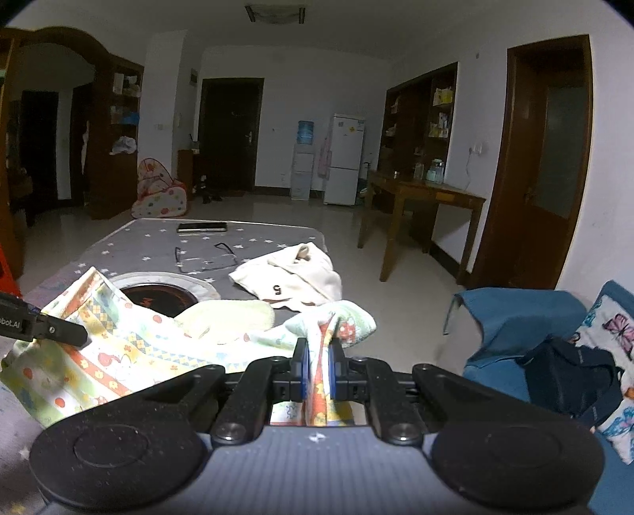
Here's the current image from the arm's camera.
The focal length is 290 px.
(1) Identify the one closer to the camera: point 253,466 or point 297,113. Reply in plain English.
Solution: The nearer one is point 253,466.
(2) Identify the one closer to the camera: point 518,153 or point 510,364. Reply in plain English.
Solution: The nearer one is point 510,364.
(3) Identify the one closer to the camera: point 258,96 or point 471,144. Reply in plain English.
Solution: The nearer one is point 471,144.
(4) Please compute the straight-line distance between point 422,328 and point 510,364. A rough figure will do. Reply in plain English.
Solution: The distance is about 0.9 metres.
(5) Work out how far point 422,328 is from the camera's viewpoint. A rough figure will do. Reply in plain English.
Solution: Its depth is about 1.7 metres.
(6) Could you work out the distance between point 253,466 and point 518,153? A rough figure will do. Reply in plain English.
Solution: About 2.4 metres, straight-line.
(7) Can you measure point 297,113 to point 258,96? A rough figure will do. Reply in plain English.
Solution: 0.7 metres
